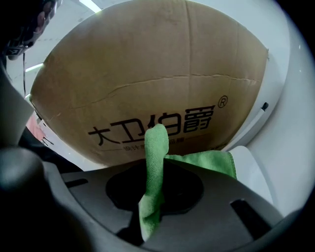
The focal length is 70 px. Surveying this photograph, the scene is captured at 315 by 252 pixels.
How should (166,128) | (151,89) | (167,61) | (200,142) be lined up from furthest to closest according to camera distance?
(200,142)
(166,128)
(151,89)
(167,61)

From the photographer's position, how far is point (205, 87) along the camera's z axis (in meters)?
0.120

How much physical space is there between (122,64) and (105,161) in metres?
0.374

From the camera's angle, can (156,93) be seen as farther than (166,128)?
No

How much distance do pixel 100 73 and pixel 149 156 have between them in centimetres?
14.3

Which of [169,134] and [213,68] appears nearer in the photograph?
[213,68]

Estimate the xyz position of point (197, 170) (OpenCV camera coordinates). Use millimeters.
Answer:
(44, 51, 67)

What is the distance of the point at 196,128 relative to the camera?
0.627 ft

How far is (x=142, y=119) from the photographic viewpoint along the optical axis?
15.6 centimetres

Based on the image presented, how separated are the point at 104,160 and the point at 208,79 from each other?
1.431 feet

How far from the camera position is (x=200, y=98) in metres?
0.135

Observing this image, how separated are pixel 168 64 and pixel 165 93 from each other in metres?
0.047

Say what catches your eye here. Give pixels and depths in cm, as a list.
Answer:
- cloth (153, 167): 8.4 cm

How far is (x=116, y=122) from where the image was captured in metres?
0.153

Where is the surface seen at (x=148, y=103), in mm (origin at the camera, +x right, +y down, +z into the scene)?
(-16, -38, 133)

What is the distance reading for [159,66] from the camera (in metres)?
0.094

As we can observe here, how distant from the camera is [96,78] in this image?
9.0 centimetres

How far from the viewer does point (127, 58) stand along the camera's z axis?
0.080m
